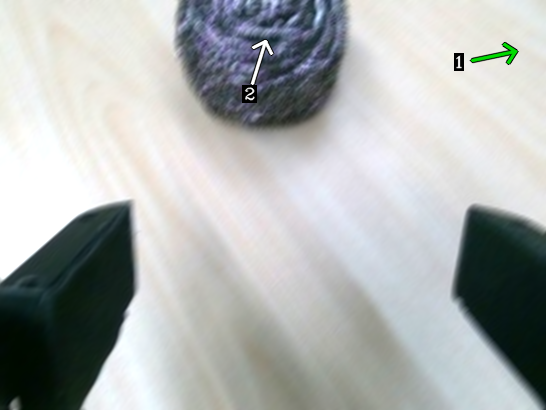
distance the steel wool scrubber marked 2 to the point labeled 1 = 10.9 centimeters
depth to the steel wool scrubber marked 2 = 12.6 centimeters
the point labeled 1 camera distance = 17.0 centimeters
